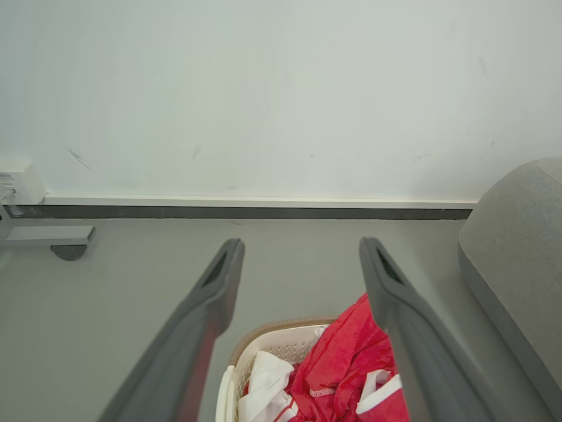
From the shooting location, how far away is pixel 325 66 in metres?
0.590

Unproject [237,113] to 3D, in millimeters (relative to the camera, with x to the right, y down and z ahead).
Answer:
(-92, -212, 637)

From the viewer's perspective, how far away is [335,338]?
38.0 cm

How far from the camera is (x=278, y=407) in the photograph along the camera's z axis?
0.342 metres

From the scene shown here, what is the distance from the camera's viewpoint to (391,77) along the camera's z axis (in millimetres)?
610

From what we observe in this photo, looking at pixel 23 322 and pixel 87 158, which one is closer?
pixel 23 322

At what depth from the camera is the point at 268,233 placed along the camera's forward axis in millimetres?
768

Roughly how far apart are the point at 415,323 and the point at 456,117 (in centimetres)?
76.2

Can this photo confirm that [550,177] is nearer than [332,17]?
Yes

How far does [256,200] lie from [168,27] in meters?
0.409

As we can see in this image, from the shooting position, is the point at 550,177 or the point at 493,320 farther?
the point at 493,320

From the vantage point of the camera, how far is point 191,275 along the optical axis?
0.644 metres

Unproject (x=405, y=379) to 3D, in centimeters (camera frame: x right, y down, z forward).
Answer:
(3.1, 4.1, 6.6)

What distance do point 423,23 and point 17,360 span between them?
0.966 m

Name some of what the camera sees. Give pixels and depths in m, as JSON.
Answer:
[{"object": "clothing", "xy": [345, 369], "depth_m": 0.356}]

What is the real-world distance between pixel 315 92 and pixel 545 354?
2.075 ft

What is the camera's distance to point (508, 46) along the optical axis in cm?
57.9

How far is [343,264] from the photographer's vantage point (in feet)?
2.295
